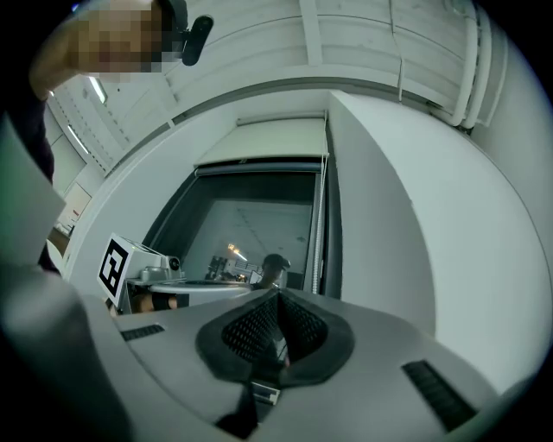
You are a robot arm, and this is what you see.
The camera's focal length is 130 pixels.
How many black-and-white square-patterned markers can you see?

One

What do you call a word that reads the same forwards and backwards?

A word that reads the same in both directions is called a palindrome.

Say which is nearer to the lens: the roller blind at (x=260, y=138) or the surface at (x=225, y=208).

The surface at (x=225, y=208)

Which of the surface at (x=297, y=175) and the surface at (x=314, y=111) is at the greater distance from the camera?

The surface at (x=314, y=111)

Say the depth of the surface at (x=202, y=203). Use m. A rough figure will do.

0.55 m

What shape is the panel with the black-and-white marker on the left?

Roughly rectangular

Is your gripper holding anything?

No, I don't appear to be holding anything.

